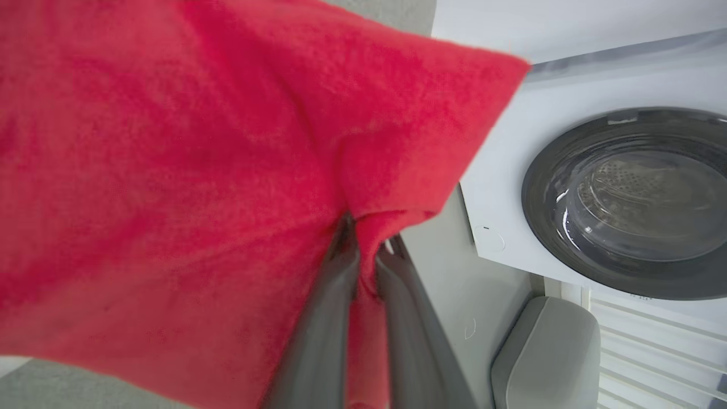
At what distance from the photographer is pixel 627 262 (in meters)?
0.66

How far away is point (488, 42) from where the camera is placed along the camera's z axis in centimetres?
68.2

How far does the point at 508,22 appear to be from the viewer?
617 millimetres

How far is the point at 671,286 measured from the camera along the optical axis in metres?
0.61

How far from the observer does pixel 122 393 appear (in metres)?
0.14

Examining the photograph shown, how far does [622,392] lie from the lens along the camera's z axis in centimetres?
153.8

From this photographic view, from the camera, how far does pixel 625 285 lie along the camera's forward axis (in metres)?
0.69

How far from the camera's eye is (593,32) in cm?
58.4
